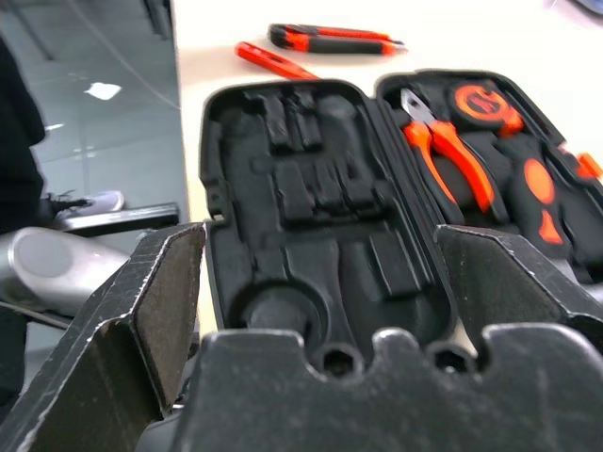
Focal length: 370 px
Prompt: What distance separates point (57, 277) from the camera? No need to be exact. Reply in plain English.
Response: I'd say 0.40 meters.

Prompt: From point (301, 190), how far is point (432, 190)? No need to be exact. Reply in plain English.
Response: 0.09 meters or so.

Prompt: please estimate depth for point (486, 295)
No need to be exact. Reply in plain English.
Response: 0.08 meters from the camera.

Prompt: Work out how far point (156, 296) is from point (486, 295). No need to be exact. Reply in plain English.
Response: My estimate is 0.07 meters.

